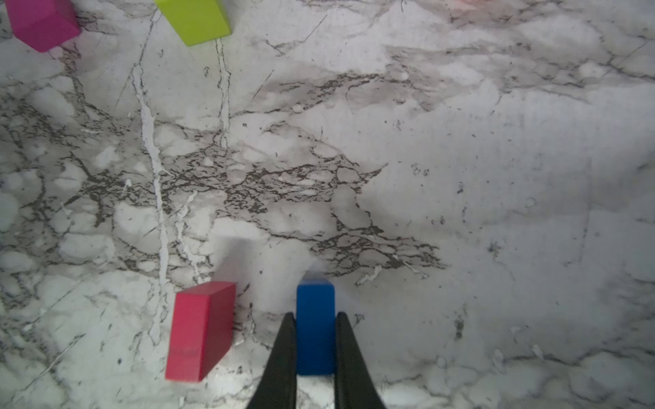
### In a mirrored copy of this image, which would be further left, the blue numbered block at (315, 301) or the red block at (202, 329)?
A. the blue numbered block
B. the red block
A

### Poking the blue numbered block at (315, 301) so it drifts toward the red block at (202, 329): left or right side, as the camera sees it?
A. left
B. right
B

